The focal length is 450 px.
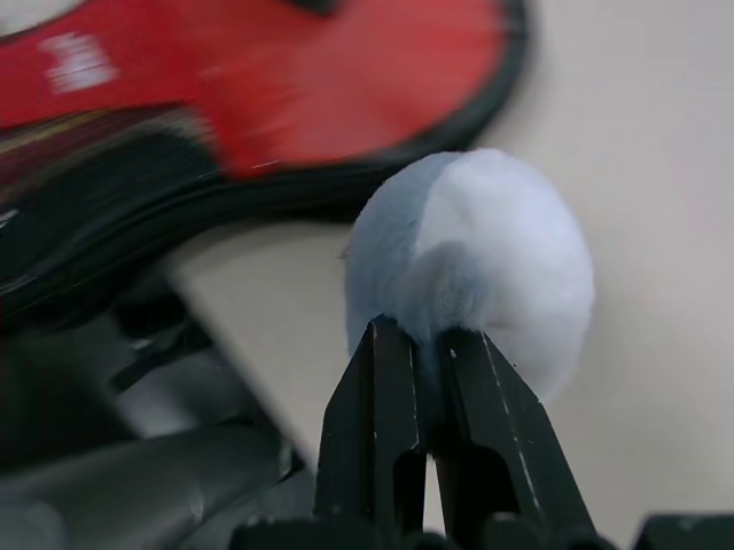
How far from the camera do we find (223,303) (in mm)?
186

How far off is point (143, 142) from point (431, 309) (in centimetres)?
15.6

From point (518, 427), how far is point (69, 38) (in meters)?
0.233

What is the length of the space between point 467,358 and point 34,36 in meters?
0.229

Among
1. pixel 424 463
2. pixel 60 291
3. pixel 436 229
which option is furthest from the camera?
pixel 60 291

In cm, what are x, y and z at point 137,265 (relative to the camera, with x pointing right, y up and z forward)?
(-9.4, 0.4, 18.8)

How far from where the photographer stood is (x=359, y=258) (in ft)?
0.335

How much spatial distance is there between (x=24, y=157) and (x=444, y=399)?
0.193 meters

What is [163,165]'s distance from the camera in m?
0.183

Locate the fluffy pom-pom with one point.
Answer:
(483, 265)

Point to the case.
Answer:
(287, 80)

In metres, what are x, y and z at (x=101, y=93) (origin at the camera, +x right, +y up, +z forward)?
(-0.109, 0.076, 0.188)

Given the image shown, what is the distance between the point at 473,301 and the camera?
0.278 feet

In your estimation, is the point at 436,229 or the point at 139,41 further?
the point at 139,41

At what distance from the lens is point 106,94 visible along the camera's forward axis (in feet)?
0.616

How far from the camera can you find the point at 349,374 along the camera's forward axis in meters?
0.075

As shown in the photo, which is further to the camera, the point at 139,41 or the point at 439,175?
the point at 139,41

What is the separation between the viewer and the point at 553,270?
0.321ft

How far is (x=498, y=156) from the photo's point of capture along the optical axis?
10.5 centimetres
